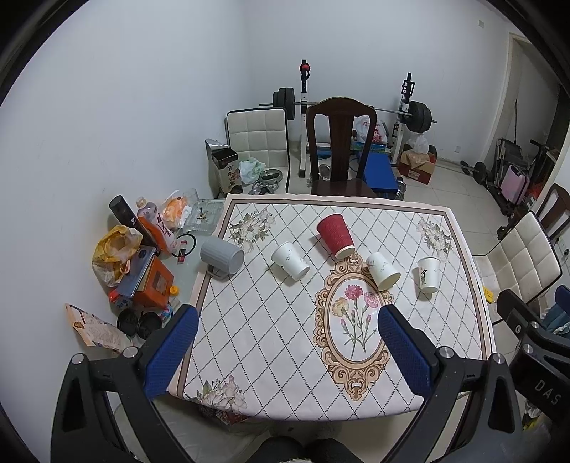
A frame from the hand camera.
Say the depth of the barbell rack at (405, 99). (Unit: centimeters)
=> The barbell rack at (405, 99) sits about 153.8 cm away.
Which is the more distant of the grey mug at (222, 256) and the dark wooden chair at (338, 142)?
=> The dark wooden chair, by depth.
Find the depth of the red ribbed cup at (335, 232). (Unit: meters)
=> The camera is 0.594 m from the red ribbed cup at (335, 232).
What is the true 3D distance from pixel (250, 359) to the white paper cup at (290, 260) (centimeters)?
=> Approximately 26.8 cm.
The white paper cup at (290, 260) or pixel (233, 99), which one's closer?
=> The white paper cup at (290, 260) is nearer the lens.
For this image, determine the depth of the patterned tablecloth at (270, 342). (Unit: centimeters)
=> It's roughly 48.5 cm from the lens.
